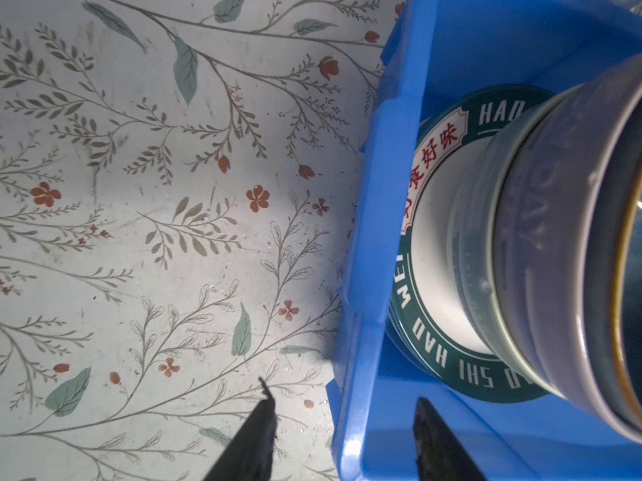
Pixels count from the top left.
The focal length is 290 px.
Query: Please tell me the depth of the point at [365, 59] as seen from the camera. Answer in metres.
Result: 0.225
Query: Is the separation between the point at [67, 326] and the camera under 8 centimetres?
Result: No
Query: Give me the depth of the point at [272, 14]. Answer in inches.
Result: 8.5
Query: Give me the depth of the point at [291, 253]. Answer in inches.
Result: 8.6
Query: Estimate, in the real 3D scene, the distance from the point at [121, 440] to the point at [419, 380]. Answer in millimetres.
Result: 210
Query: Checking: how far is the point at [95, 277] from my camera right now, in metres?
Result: 0.201
